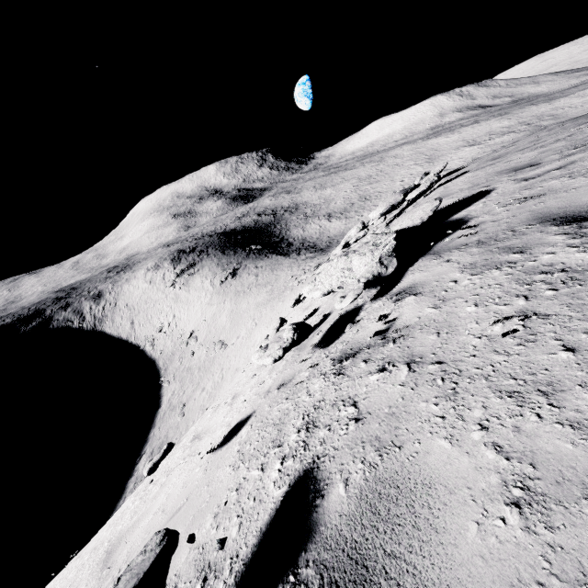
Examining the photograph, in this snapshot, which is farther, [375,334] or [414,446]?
[375,334]

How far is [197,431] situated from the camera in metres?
6.71

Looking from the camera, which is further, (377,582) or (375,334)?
(375,334)

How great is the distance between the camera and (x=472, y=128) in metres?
77.1

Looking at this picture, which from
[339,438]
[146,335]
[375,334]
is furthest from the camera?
[146,335]

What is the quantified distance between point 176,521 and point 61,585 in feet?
10.9

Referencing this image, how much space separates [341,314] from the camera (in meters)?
5.34

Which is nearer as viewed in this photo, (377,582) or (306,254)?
(377,582)

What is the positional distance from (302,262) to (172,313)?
1127 inches

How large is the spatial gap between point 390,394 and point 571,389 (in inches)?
38.7

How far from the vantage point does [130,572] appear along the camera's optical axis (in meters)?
1.60

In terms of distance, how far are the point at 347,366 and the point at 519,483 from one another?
190 cm

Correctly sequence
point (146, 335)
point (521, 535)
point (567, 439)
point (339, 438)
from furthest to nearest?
point (146, 335) → point (339, 438) → point (567, 439) → point (521, 535)

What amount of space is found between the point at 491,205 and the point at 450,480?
5.11 m

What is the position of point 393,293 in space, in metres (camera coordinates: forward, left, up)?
(3.98, -1.35, 0.01)

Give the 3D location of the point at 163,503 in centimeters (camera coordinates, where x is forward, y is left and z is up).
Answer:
(412, 184, -293)

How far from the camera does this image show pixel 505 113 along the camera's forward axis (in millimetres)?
75375

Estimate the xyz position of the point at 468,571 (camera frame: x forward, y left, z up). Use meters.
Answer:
(1.10, -0.65, -1.04)

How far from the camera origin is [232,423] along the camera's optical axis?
4.87 meters

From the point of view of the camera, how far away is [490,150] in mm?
56156

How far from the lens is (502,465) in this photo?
137cm

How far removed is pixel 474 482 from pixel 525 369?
0.82 metres

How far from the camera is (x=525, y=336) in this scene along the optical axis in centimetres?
201
